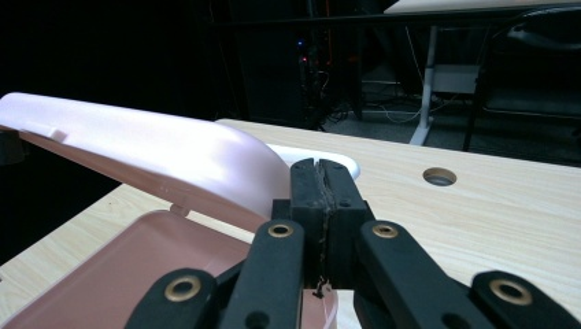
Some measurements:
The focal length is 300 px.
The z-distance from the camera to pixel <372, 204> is 0.45 m.
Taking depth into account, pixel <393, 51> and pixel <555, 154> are 1.04 m apart.
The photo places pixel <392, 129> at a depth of 1.82 m.
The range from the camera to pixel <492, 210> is 0.41 m.
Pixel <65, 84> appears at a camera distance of 0.97 m.
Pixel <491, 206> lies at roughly 0.41 m from the camera.
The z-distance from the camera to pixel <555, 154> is 1.43 m.
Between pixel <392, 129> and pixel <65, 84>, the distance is 1.61 m.
